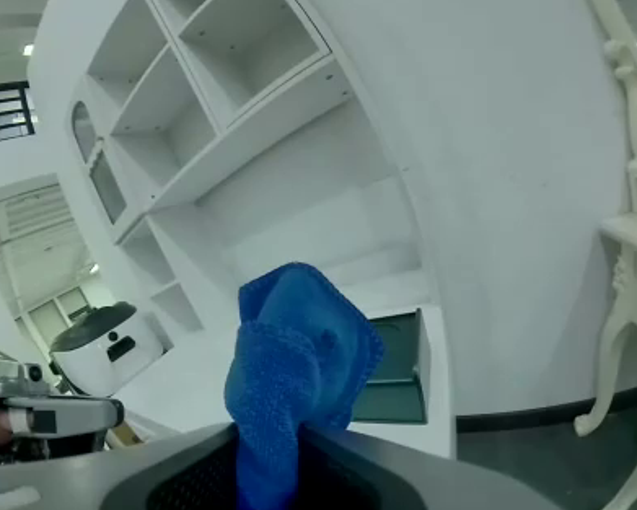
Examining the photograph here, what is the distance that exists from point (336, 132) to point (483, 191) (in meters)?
0.420

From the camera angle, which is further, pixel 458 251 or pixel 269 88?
pixel 458 251

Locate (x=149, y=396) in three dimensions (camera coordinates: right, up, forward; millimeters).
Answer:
(-470, -386, 510)

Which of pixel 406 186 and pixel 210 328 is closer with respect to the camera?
pixel 406 186

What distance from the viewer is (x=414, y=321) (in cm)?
33.0

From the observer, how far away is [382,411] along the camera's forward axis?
25.3 centimetres

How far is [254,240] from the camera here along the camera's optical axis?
0.896 meters

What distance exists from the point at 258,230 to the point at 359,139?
45.0 cm

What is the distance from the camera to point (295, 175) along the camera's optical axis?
76.9cm

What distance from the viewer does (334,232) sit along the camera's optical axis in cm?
78.2

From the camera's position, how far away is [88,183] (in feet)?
2.471

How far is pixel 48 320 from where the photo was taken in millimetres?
2427

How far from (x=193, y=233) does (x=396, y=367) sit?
0.835 m

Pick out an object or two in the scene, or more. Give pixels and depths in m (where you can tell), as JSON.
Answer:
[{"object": "cloth", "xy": [287, 380]}, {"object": "box", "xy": [391, 370], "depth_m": 0.256}]

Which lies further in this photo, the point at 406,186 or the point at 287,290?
the point at 406,186

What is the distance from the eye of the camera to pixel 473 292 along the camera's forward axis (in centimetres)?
69.0

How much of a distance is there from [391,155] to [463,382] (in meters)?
0.812

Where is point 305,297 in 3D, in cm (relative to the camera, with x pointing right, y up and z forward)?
(-0.6, -2.1, 12.0)
